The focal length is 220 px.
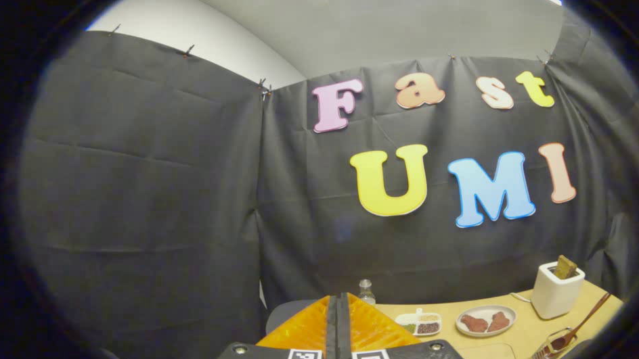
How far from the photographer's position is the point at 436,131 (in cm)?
86.1

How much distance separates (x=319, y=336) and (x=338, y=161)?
0.98m

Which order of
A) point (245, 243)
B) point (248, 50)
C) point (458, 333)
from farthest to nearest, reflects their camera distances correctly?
point (248, 50) > point (245, 243) > point (458, 333)

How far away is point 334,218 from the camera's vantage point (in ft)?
3.22

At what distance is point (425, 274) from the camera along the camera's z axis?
2.475 ft

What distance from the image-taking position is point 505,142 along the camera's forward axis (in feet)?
2.25

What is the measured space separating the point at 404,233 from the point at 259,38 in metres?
2.71

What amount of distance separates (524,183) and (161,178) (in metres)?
1.53

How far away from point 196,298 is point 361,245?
0.80 metres

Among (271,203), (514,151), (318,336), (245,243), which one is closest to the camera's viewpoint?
(318,336)

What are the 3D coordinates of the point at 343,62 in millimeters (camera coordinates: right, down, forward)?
(289, -1842, 2569)

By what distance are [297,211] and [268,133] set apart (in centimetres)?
57.2

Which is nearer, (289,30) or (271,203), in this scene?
(271,203)

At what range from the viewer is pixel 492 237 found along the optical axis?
647 millimetres

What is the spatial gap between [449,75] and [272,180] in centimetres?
117.1

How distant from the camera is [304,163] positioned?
3.654ft

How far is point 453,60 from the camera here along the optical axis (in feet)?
2.89

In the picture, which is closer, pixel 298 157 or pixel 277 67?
pixel 298 157

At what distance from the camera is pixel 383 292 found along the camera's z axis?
0.82 meters

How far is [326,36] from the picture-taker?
205.6cm

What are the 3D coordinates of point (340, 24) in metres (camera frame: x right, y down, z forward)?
(0.169, -1.977, 1.804)

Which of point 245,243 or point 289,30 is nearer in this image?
point 245,243

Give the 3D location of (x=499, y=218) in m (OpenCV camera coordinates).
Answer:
(0.735, 0.177, 0.648)
